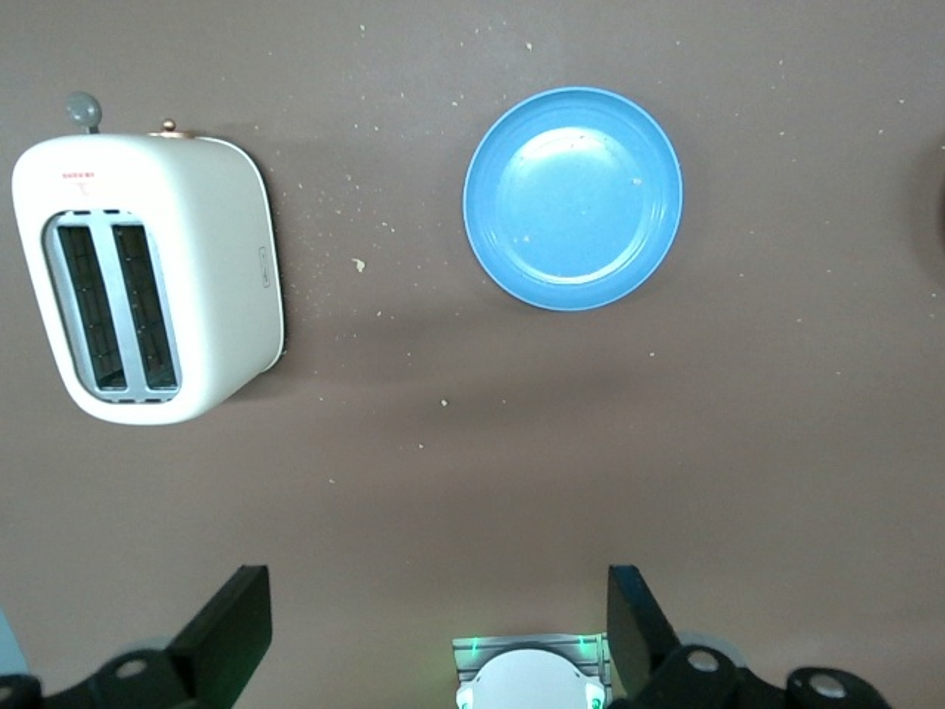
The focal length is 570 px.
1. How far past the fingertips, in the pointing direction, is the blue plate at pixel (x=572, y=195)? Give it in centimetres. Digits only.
38.7
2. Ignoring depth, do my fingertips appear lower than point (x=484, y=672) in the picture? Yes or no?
No.
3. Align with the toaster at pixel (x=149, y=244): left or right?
left
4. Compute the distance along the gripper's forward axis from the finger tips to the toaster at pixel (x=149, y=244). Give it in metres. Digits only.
0.258
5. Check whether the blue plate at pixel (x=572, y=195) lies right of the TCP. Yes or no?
Yes.
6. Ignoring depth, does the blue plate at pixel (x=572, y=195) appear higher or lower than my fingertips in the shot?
Higher.
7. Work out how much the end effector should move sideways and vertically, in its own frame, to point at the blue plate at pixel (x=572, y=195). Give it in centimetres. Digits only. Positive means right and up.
(9.8, 18.3)
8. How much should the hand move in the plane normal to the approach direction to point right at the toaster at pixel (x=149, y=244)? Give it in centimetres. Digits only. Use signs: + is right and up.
(-22.7, 12.4)
